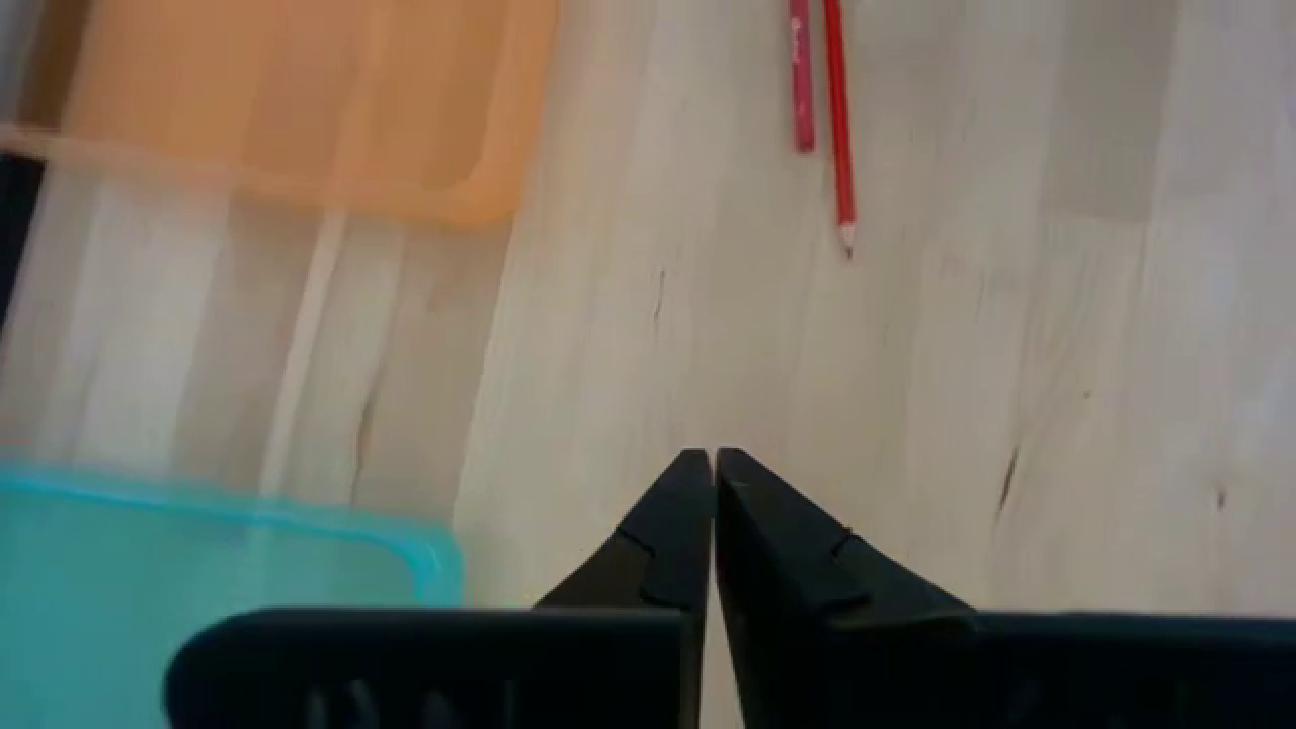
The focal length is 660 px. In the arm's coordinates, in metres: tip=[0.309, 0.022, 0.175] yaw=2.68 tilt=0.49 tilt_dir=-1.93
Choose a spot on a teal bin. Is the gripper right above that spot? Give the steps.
Teal bin: at (136, 559)
Going straight down, the gripper lands at: (701, 473)
Offset right in the image ≈ -0.266 m
Offset up in the image ≈ -0.041 m
Image right, in the arm's axes = (cos(yaw), sin(yaw)) = (cos(2.68), sin(2.68)) = (-0.895, 0.445)
Image up, in the arm's axes = (-sin(yaw), cos(yaw)) = (-0.445, -0.895)
Move = offset right · image right + offset up · image up = -0.266 · (-0.895, 0.445) + (-0.041) · (-0.445, -0.895) = (0.256, -0.082) m
New position = tip + move = (0.309, 0.022) + (0.256, -0.082) = (0.565, -0.060) m
Length of the move = √(0.256² + (-0.082)²) = 0.269 m
Lined up (within 0.02 m)? 0.269 ≥ 0.02, so no
